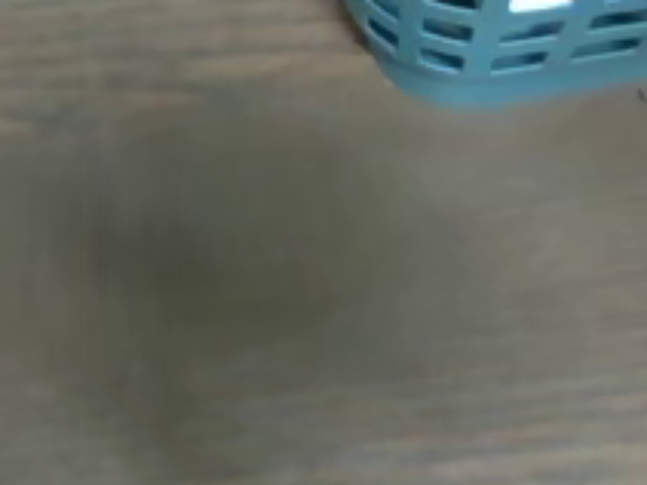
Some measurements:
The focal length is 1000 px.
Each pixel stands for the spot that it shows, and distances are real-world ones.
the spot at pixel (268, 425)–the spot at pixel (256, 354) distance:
0.027m.
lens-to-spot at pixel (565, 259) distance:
0.400m.
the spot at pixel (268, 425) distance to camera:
0.373m.
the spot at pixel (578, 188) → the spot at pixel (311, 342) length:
0.125m.
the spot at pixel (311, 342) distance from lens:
0.385m.
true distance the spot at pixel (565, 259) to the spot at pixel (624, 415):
0.061m.
